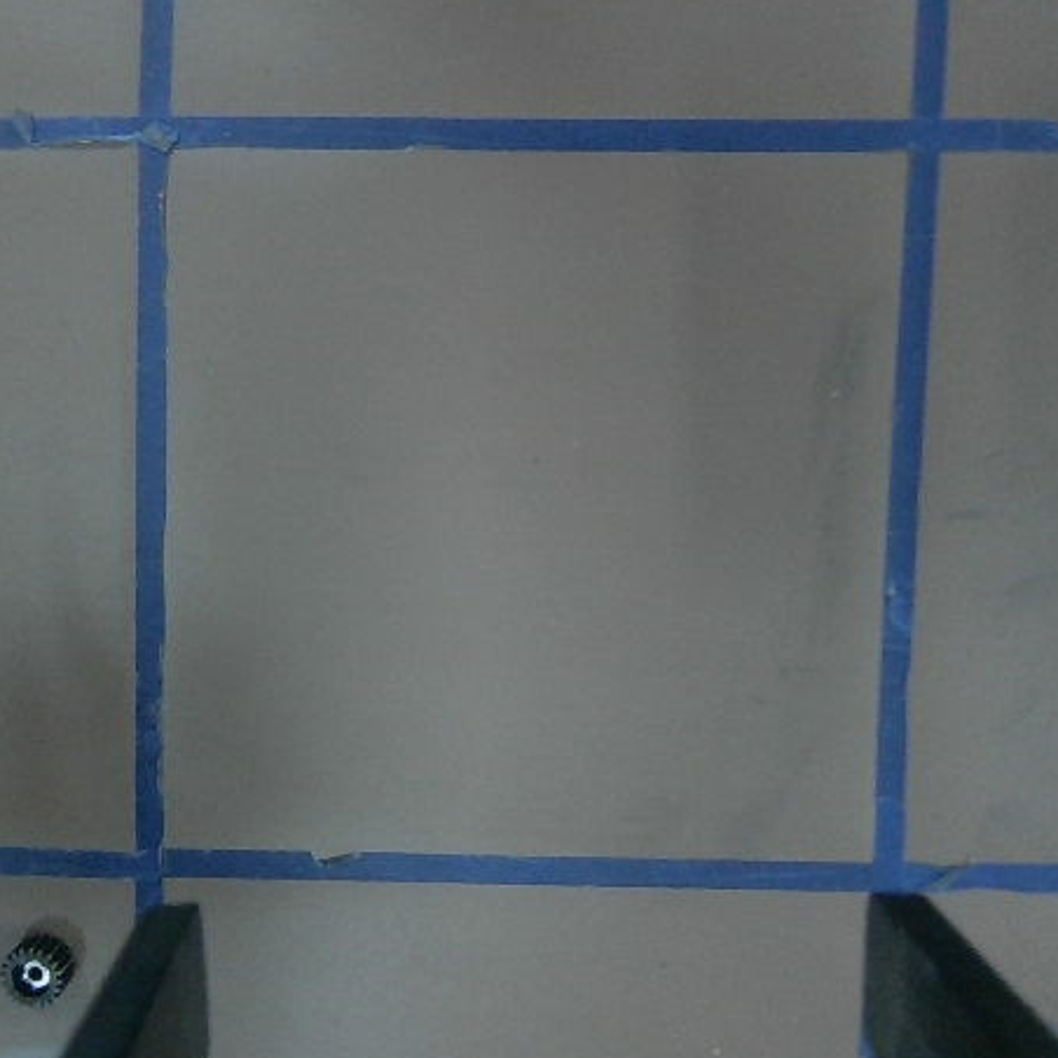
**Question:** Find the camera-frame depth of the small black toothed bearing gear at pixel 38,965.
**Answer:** The camera is 0.366 metres from the small black toothed bearing gear at pixel 38,965.

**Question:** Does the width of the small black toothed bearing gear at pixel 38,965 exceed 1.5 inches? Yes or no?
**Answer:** no

